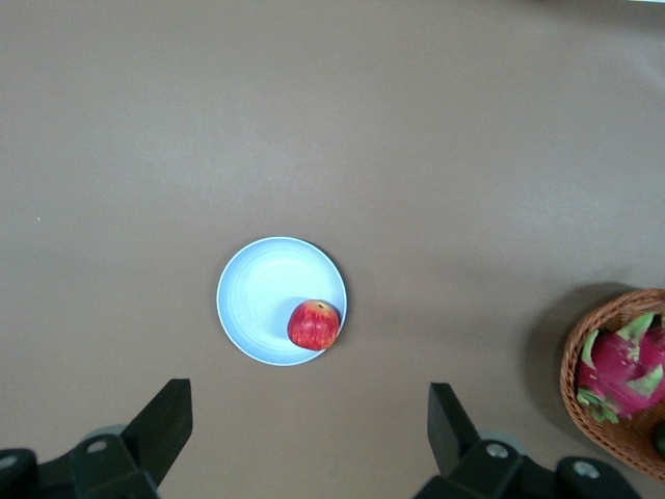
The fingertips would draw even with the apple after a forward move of 15.6 in.
